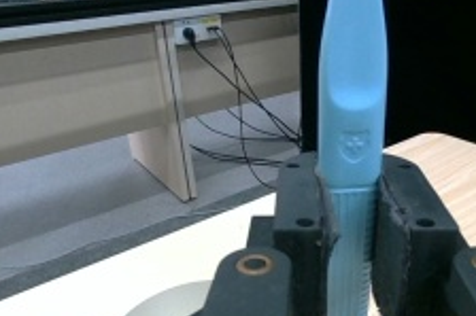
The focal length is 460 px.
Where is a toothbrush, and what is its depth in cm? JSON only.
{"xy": [353, 37], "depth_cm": 7.9}
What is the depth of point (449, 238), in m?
0.074
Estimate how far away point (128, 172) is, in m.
1.955
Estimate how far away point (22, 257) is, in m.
1.437
